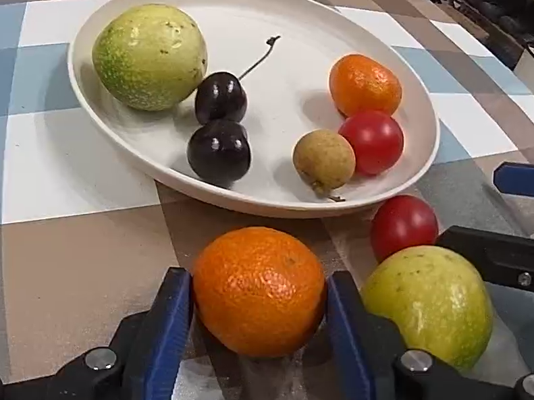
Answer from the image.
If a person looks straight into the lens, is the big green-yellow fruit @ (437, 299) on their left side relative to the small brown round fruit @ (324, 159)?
Yes.
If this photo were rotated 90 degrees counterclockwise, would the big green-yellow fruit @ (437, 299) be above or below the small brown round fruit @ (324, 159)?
Above.
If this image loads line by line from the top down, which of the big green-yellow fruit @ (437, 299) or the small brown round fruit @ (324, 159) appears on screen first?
The small brown round fruit.
